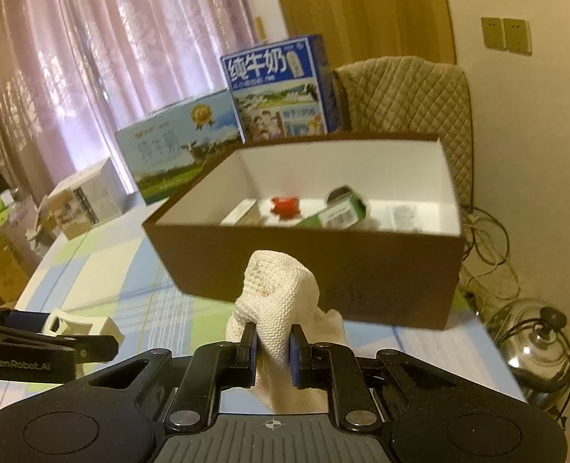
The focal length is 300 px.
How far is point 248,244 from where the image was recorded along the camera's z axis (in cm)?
28.0

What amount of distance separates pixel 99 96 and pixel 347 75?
132.2 centimetres

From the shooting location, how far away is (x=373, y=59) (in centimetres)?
66.5

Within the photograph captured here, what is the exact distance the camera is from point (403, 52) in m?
0.678

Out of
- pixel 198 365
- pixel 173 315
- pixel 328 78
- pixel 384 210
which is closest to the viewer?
pixel 198 365

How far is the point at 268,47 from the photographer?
553 mm

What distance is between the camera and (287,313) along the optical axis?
0.125 metres

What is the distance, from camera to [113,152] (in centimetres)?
144.4

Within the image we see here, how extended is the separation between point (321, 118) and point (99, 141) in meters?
1.394

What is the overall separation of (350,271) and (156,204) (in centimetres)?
55.5

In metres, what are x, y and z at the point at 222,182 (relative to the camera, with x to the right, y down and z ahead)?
(-0.100, -0.080, 0.478)

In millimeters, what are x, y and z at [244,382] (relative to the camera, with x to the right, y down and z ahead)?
(-12, 47, 85)

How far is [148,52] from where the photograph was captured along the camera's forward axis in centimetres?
123.0

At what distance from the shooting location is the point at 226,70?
0.621 meters

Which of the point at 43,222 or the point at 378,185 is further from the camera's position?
the point at 43,222

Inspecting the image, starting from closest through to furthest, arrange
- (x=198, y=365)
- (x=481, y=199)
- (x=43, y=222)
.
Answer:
(x=198, y=365) → (x=481, y=199) → (x=43, y=222)

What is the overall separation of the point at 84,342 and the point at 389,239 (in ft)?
0.737

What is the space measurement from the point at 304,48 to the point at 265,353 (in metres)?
0.593

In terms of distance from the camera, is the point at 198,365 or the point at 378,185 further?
the point at 378,185

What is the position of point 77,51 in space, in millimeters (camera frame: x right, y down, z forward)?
(-1057, -984, 1081)

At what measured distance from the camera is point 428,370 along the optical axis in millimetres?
72

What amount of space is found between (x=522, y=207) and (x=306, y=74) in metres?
0.644

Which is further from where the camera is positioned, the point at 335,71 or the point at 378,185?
the point at 335,71
